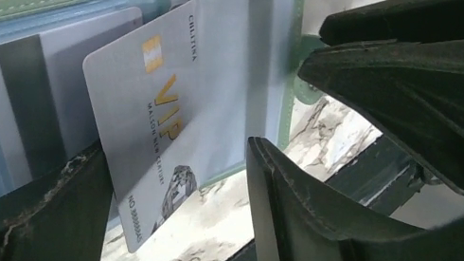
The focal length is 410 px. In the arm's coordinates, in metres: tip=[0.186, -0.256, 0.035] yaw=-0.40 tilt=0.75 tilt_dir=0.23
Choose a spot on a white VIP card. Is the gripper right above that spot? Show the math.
White VIP card: pixel (140, 70)
Going straight down, the gripper lands at: (167, 134)
Error right in the picture ≈ -0.010 m
Error up in the picture ≈ 0.029 m
Picture right, in the arm's axes = (cos(yaw), sin(yaw)) = (cos(-0.40), sin(-0.40)) = (0.921, -0.389)
Picture up, in the arm's axes = (-sin(yaw), cos(yaw)) = (0.389, 0.921)
Move = error right × picture right + error up × picture up = -0.010 × (0.921, -0.389) + 0.029 × (0.389, 0.921) = (0.002, 0.031) m
Goal = tip + move = (0.186, -0.256) + (0.002, 0.031) = (0.188, -0.225) m
Distance to move = √(0.002² + 0.031²) = 0.031 m
Lined up (within 0.02 m)? 0.031 ≥ 0.02, so no
